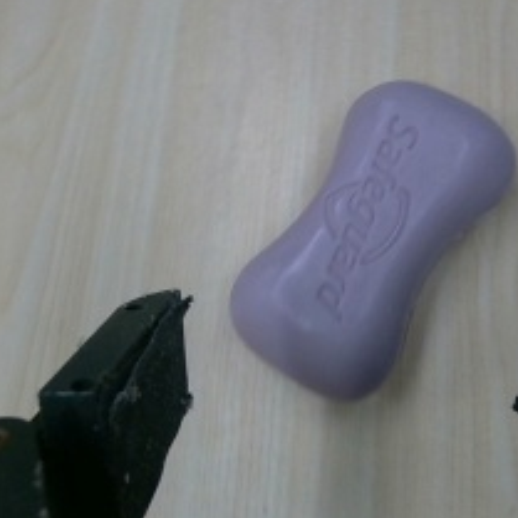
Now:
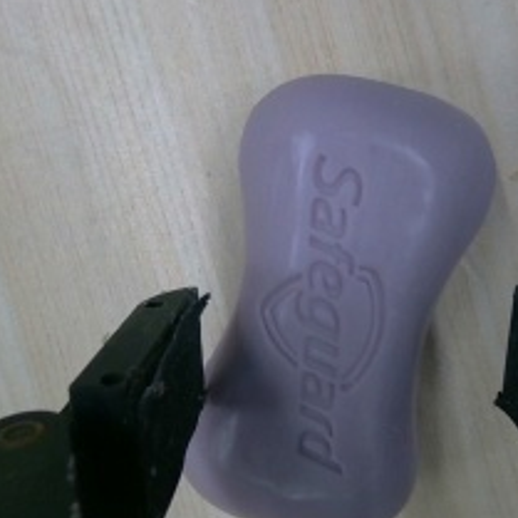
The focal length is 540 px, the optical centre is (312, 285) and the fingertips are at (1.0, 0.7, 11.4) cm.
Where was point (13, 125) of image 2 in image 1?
[210, 77]
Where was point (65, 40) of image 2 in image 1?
[262, 39]
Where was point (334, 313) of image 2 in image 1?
[372, 212]
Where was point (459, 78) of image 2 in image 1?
[512, 124]
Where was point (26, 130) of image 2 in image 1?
[216, 82]
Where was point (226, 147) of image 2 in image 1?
[338, 123]
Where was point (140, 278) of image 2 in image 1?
[248, 192]
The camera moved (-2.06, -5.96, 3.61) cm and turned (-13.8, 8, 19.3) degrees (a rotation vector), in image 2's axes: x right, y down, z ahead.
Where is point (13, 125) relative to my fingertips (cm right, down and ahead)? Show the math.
Match in image 1: (210, 77)
Lens distortion: small
With the camera's turn undone = (210, 77) rotated by (13.8, -8, -19.3) degrees = (11, -33)
Shift in y = -33 − 125 = -158 px
Pixels from centre = -33 − 285 = -318 px
Depth = (focal length × move down − pixels from centre × move ahead) ÷ shift = (540 × (-5.96) − (-318) × 3.61) ÷ (-158) = (-3218.4 − (-1147.98)) ÷ (-158) = -2070.42 ÷ (-158) = 13.1 cm
Right of the camera = (x − centre x) × depth ÷ focal length = (13 − 312) × 13.1 ÷ 540 = -7.3 cm
Down from the camera = (y − centre y) × depth ÷ focal length = (125 − 285) × 13.1 ÷ 540 = -3.9 cm
Offset = (right, down, depth) − fingertips = (-7.3, -3.9, 13.1) − (1.0, 0.7, 11.4) = (-8.3, -4.6, 1.7) cm
Is that point where the fingertips would close? no
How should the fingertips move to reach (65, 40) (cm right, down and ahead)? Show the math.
Match in image 1: (262, 39)
Lens distortion: small
With the camera's turn undone = (262, 39) rotated by (13.8, -8, -19.3) degrees = (52, -100)
Shift in y = -100 − 40 = -140 px
Pixels from centre = -100 − 285 = -385 px
Depth = (focal length × move down − pixels from centre × move ahead) ÷ shift = (540 × (-5.96) − (-385) × 3.61) ÷ (-140) = (-3218.4 − (-1389.85)) ÷ (-140) = -1828.55 ÷ (-140) = 13.1 cm
Right of the camera = (x − centre x) × depth ÷ focal length = (65 − 312) × 13.1 ÷ 540 = -6.0 cm
Down from the camera = (y − centre y) × depth ÷ focal length = (40 − 285) × 13.1 ÷ 540 = -5.9 cm
Offset = (right, down, depth) − fingertips = (-6.0, -5.9, 13.1) − (1.0, 0.7, 11.4) = (-7.0, -6.6, 1.7) cm
Is that point where the fingertips would close? no
